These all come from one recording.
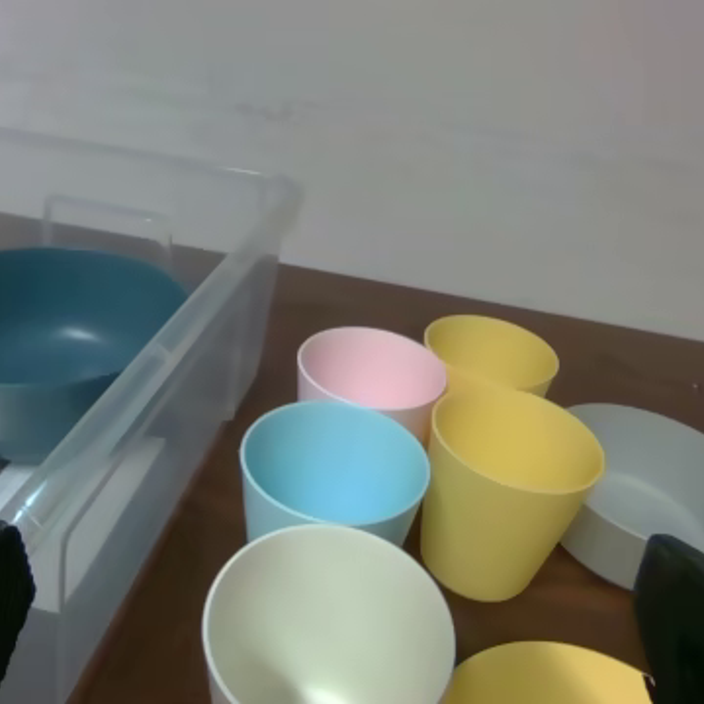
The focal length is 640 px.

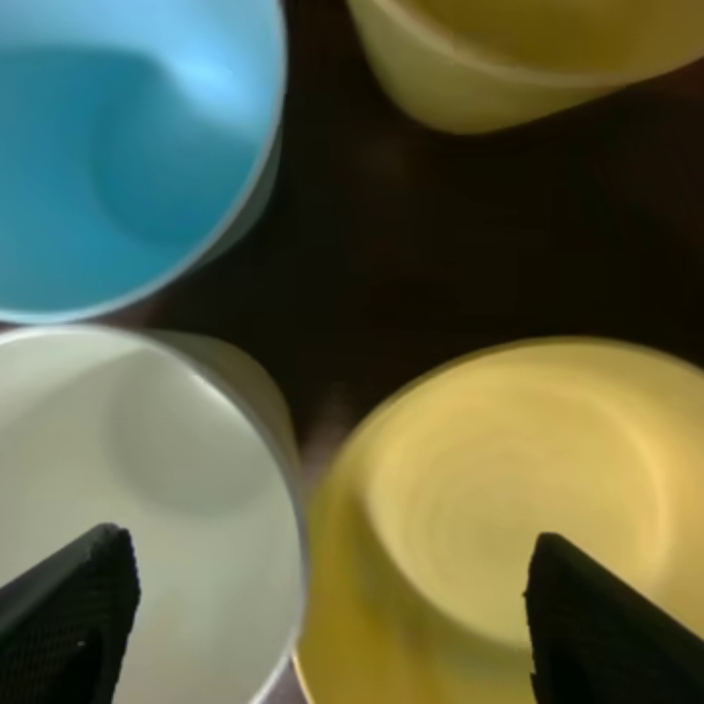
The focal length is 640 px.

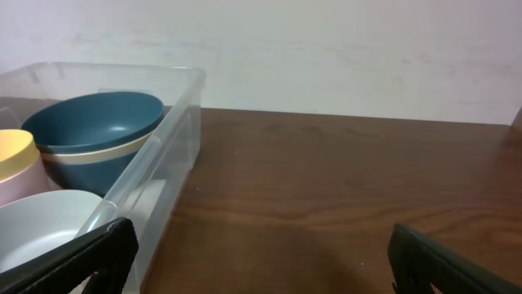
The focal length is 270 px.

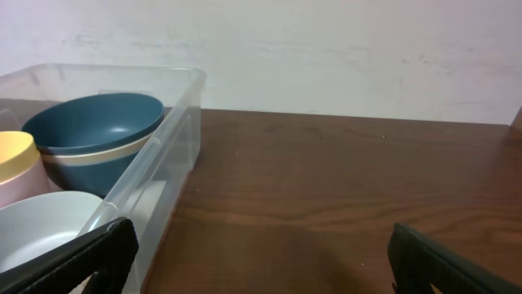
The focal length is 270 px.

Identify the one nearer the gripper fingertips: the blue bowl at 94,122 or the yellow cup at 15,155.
The yellow cup is the closer one.
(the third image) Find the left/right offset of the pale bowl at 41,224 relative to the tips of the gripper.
Close to 21.3cm left.
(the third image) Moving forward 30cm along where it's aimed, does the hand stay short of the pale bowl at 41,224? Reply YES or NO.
NO.
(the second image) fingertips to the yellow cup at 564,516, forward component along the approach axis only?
I'd say 7.5cm.
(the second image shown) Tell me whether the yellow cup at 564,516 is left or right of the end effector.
Pretty sure it's right.
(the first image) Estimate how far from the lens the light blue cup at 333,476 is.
Around 29.8cm.
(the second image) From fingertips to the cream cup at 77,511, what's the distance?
The fingertips are 9.1cm from the cream cup at 77,511.
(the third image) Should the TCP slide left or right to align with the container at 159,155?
I'd say left.
